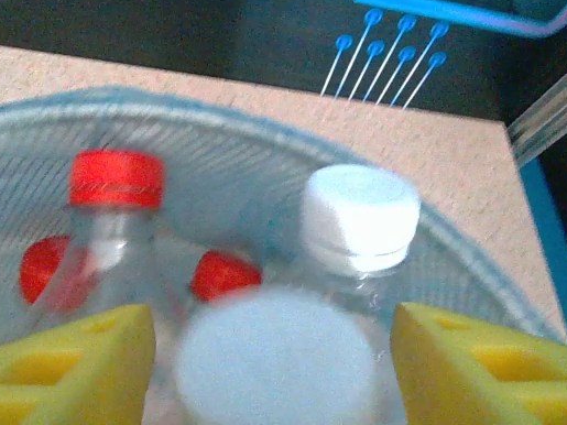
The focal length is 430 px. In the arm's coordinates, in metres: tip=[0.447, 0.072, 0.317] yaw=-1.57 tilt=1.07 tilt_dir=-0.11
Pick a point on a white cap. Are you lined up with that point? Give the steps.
White cap: pixel (360, 210)
Where the gripper would land if lowered straight down: (248, 355)
Gap right in the image ≈ 0.026 m
Gap up in the image ≈ 0.032 m
Image right, in the arm's axes = (cos(yaw), sin(yaw)) = (cos(-1.57), sin(-1.57)) = (0.001, -1.000)
Image up, in the arm's axes = (-sin(yaw), cos(yaw)) = (1.000, 0.001)
Move = gap right · image right + gap up · image up = 0.026 · (0.001, -1.000) + 0.032 · (1.000, 0.001) = (0.032, -0.026) m
New position = tip + move = (0.447, 0.072) + (0.032, -0.026) = (0.479, 0.046) m
Length of the move = √(0.032² + (-0.026)²) = 0.041 m
Lined up (within 0.02 m)? 0.041 ≥ 0.02, so no
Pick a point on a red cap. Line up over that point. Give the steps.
Red cap: pixel (106, 176)
Where the gripper would land if lowered straight down: (248, 355)
Gap right in the image ≈ -0.046 m
Gap up in the image ≈ 0.048 m
Image right, in the arm's axes = (cos(yaw), sin(yaw)) = (cos(-1.57), sin(-1.57)) = (0.001, -1.000)
Image up, in the arm's axes = (-sin(yaw), cos(yaw)) = (1.000, 0.001)
Move = gap right · image right + gap up · image up = -0.046 · (0.001, -1.000) + 0.048 · (1.000, 0.001) = (0.048, 0.046) m
New position = tip + move = (0.447, 0.072) + (0.048, 0.046) = (0.495, 0.118) m
Length of the move = √(0.048² + 0.046²) = 0.066 m
Lined up already (within 0.02 m)? 0.066 ≥ 0.02, so no
